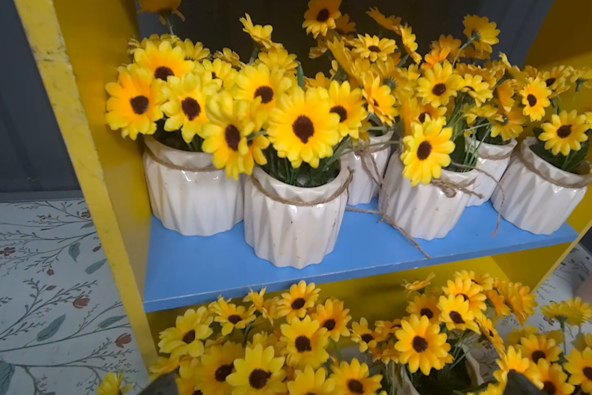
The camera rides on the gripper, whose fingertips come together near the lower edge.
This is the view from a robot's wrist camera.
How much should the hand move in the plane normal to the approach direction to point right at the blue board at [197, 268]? Left by 118 millimeters, down by 82 millimeters.
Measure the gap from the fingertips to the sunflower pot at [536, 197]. 363 millimeters.
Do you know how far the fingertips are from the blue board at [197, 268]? 214 millimeters.
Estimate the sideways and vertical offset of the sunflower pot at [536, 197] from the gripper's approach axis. Right by 225 millimeters, down by 77 millimeters.
